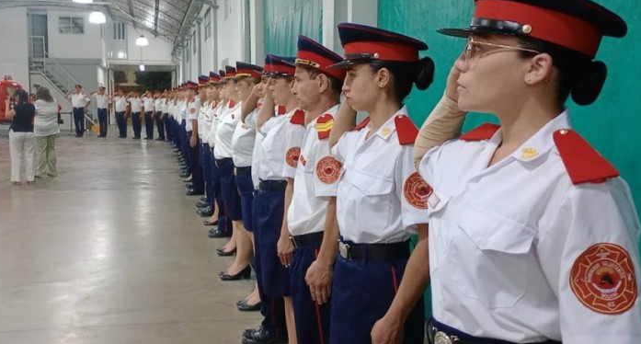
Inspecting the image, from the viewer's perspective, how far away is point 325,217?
95.5 inches

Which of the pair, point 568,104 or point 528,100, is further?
point 568,104

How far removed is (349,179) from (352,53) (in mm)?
437

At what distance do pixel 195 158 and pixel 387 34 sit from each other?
22.2 ft

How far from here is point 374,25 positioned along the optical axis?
3924 mm

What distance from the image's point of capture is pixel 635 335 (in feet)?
3.41

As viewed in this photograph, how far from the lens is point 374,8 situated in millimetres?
3930

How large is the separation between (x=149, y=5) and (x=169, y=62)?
8.84 m

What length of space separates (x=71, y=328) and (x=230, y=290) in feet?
3.70

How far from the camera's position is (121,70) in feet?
107

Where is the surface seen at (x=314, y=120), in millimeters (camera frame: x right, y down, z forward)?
(-27, -213, 2533)

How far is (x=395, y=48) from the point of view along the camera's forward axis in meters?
2.01

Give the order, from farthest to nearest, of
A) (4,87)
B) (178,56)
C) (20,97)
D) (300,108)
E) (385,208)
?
(178,56), (4,87), (20,97), (300,108), (385,208)

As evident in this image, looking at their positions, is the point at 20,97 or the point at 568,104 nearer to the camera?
the point at 568,104

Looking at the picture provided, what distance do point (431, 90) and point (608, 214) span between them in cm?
218

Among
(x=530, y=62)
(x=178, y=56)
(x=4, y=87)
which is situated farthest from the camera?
(x=178, y=56)

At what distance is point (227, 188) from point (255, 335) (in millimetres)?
1668

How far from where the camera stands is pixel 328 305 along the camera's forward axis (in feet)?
7.80

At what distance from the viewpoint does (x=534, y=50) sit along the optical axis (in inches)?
45.9

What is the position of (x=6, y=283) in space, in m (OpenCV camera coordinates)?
(-2.30, 0.82, 4.37)

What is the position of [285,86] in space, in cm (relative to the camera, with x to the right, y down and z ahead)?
(-19, -47, 329)

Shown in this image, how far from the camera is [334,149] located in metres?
2.26

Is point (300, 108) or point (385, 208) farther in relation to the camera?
point (300, 108)
